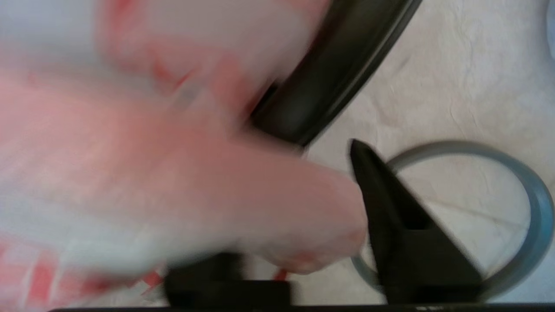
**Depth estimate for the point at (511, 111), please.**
roughly 31.7 centimeters

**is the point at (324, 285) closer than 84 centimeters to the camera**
yes

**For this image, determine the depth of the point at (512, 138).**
roughly 32.6 centimeters

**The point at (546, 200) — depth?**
roughly 34.2 centimeters

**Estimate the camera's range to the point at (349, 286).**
roughly 43.0 centimeters

